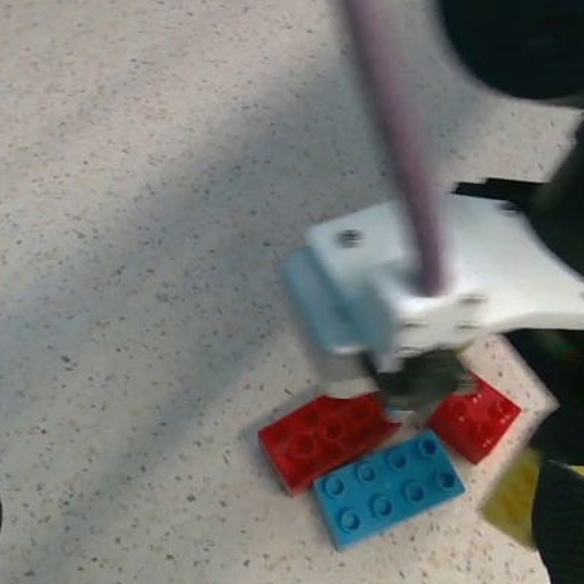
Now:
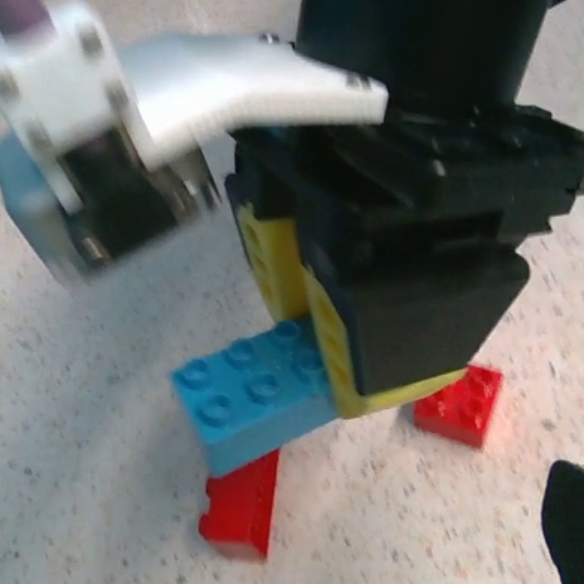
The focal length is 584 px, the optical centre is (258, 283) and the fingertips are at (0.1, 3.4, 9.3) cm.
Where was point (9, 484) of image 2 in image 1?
[46, 365]
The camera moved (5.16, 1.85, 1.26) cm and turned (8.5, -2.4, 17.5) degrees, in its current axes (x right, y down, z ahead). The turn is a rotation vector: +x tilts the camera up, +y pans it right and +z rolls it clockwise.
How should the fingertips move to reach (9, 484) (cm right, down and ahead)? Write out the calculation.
In image 1: (46, 365)
Lens distortion: small
Without the rotation = (46, 365) rotated by (-8.5, 2.4, -17.5) degrees = (114, 512)
Shift in x = 114 - 9 = 105 px
Pixels from centre = 114 - 258 = -144 px
Depth = (focal length * move right - pixels from centre * move ahead) / shift = (584 * 5.16 - (-144) * 1.26) / 105 = (3013.44 - (-181.44)) / 105 = 3194.88 / 105 = 30.4 cm
Right of the camera ~ -13.1 cm
Down from the camera ~ 10.6 cm
Offset = (right, down, depth) - fingertips = (-13.1, 10.6, 30.4) - (0.1, 3.4, 9.3) = (-13.2, 7.2, 21.1) cm
Between the fingers? no
